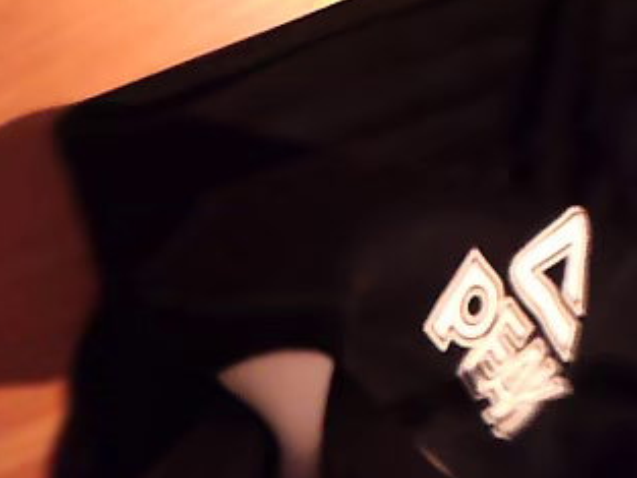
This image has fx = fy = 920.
Need depth of pixel column 560, row 334 from the camera.
A: 0.285 m B: 0.174 m C: 0.468 m

A

distance camera pixel column 631, row 190
A: 0.283 m B: 0.173 m C: 0.465 m

A

what's the real distance pixel column 188, row 464 to pixel column 629, row 43
A: 0.133 m B: 0.211 m C: 0.334 m D: 0.084 m

B

What's the camera depth reading for pixel column 188, row 464?
A: 0.245 m B: 0.098 m C: 0.155 m D: 0.388 m

B

